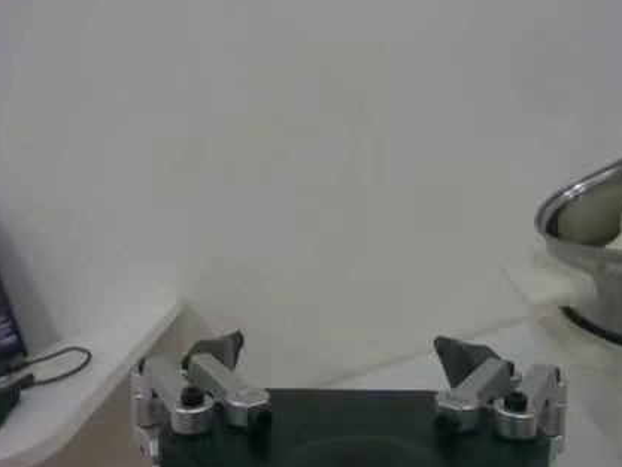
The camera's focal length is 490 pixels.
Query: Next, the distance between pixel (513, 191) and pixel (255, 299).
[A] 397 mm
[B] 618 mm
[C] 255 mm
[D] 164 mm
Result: [A] 397 mm
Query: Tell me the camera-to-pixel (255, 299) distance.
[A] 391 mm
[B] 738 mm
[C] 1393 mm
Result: [B] 738 mm
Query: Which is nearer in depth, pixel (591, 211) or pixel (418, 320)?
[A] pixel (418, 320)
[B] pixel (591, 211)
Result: [B] pixel (591, 211)
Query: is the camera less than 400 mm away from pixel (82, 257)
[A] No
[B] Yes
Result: [A] No
